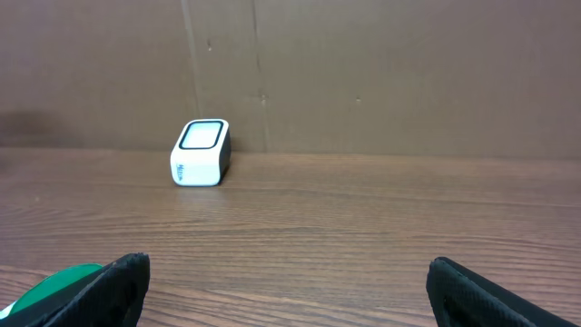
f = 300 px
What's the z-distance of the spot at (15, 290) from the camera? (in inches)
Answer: 13.1 in
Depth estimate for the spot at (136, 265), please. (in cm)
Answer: 8.9 cm
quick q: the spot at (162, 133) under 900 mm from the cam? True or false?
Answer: true
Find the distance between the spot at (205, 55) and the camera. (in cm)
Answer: 59.2 cm
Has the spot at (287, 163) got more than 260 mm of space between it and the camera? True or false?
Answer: true
